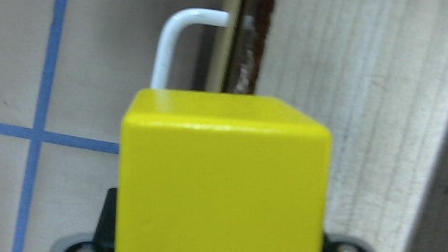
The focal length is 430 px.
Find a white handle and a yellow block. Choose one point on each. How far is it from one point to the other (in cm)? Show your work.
White handle: at (189, 17), depth ≈ 21.1 cm
Yellow block: at (222, 188), depth ≈ 11.3 cm
Difference in the image plane ≈ 5.7 cm
Depth difference = 21.1 − 11.3 = 9.8 cm
Distance = √(difference in the image plane² + depth difference²) = √(5.7² + 9.8²) = 11.3 cm
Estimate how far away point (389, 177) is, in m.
0.265
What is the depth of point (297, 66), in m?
0.251
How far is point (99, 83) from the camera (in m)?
0.377
